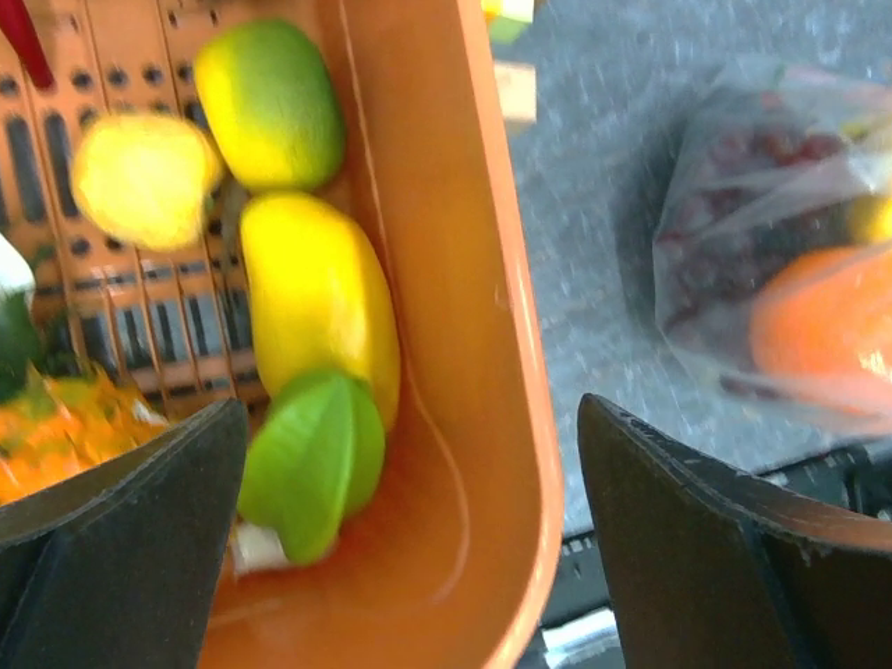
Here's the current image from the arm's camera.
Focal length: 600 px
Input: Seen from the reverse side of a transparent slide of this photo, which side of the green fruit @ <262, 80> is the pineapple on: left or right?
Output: right
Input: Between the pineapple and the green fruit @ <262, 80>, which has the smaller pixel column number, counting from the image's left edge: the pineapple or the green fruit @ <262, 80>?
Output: the pineapple
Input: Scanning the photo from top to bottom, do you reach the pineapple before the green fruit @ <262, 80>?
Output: no
